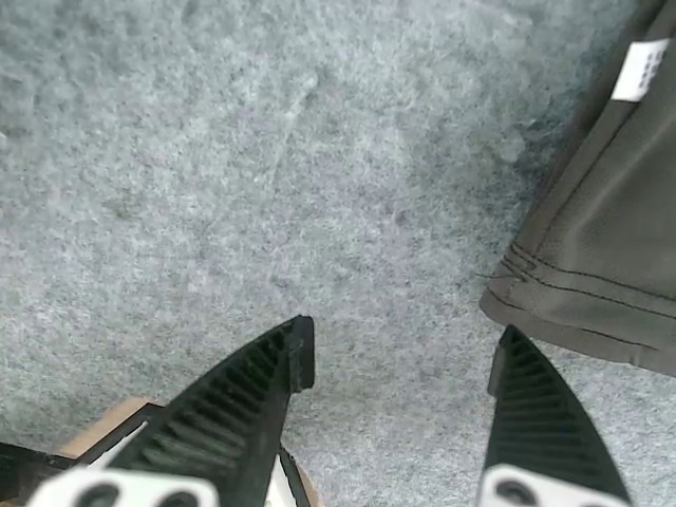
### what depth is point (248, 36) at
151 mm

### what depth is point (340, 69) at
154 mm

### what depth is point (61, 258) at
187 mm

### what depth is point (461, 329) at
198 mm

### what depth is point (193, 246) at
183 mm

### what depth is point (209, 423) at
92 mm

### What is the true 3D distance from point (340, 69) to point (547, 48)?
65 mm

